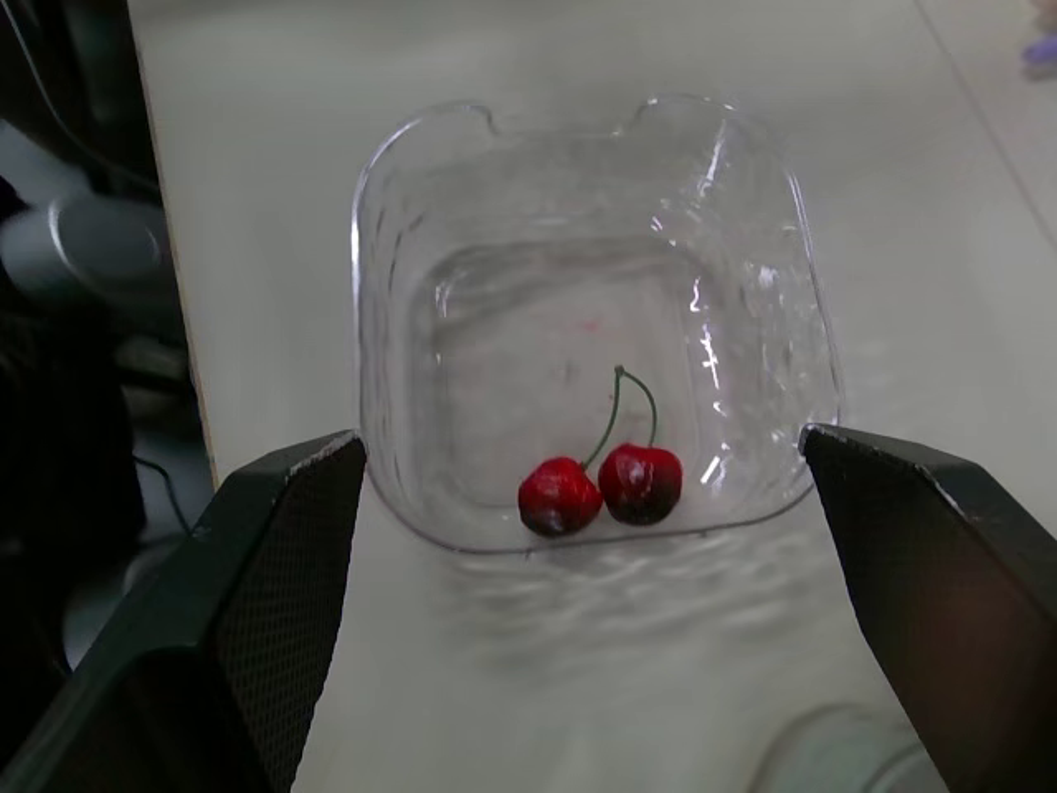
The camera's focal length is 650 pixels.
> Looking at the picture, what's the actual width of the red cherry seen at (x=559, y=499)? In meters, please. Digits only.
0.030
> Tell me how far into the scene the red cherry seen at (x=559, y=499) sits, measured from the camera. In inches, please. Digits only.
9.3
